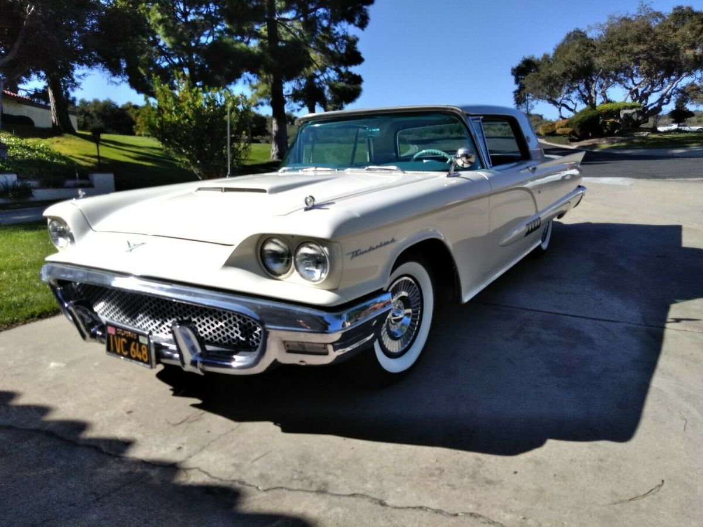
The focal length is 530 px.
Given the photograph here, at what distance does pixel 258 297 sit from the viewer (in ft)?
7.57

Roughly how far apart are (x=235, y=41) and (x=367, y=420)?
58.0ft

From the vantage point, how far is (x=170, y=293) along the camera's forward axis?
241 centimetres

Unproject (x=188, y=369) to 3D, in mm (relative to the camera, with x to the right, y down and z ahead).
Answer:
(-745, 483, 2438)

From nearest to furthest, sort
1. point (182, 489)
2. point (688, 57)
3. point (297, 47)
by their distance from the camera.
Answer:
1. point (182, 489)
2. point (297, 47)
3. point (688, 57)

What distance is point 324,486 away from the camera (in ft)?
7.17

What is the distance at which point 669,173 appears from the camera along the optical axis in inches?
555

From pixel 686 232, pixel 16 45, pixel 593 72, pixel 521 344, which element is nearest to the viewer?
pixel 521 344

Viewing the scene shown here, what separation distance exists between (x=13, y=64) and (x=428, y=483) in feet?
62.0

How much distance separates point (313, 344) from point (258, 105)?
73.1 ft

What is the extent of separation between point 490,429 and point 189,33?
18290 millimetres

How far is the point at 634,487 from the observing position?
2.12 m

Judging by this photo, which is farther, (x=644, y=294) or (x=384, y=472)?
(x=644, y=294)

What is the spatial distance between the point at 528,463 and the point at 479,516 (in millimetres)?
429

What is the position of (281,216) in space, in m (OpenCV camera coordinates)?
(-0.31, -0.21, 2.40)

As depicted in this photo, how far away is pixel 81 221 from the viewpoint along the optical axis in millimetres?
3033

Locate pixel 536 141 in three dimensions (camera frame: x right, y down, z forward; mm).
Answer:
(1755, -1160, 5066)

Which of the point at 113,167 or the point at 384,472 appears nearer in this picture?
the point at 384,472

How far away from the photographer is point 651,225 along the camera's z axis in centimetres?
730

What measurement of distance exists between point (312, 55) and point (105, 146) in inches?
370

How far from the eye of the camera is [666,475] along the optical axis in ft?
7.17

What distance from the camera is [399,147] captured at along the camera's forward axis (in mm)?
3848

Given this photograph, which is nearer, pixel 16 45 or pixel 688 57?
pixel 16 45
